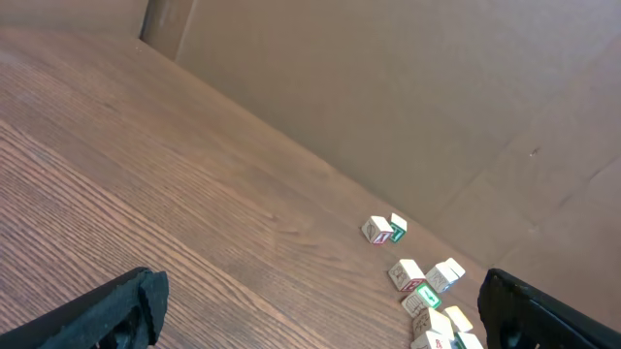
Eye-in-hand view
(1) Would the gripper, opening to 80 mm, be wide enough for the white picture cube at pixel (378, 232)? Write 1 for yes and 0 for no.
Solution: 1
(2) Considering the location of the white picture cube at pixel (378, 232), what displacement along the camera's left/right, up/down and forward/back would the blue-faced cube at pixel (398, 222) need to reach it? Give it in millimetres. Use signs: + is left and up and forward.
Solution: +39, -9, -37
